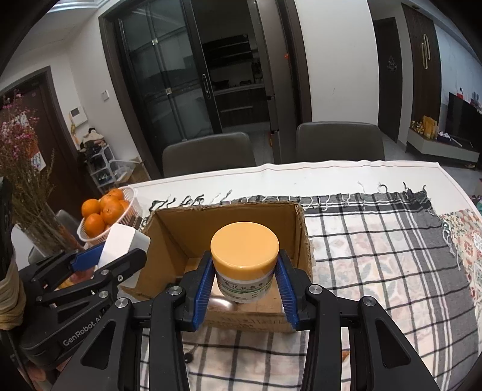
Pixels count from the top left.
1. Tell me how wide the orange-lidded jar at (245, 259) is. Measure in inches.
1.4 inches wide.
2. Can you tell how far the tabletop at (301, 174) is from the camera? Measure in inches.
It's roughly 21.3 inches from the lens.
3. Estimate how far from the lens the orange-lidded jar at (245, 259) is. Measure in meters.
0.096 meters or so.
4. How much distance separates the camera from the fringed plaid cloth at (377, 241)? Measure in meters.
Looks like 0.318 meters.
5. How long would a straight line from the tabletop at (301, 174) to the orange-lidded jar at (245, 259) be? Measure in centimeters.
Around 49.5 centimeters, point to point.
